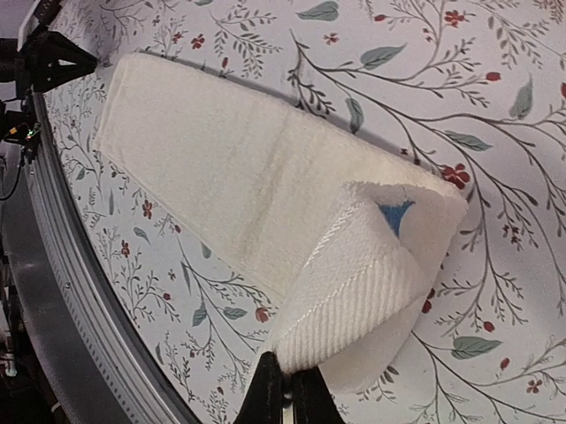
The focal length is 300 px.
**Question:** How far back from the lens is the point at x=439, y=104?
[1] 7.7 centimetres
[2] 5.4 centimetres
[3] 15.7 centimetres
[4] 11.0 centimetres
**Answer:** 3

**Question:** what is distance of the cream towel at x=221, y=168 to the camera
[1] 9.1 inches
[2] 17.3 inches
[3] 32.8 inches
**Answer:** 1

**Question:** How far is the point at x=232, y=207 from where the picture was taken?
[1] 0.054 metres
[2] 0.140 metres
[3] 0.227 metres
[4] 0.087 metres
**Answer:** 3

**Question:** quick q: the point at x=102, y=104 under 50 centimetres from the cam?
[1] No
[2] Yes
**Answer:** 2

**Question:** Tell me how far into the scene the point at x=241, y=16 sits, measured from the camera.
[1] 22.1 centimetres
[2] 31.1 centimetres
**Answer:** 1

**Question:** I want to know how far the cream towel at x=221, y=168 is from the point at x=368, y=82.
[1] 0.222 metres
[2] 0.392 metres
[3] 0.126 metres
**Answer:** 3

